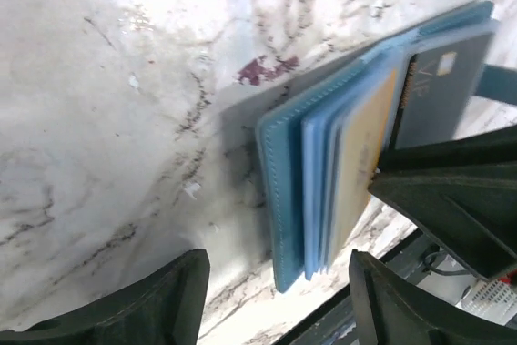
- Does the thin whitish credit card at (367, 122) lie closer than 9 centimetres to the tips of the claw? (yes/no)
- Yes.
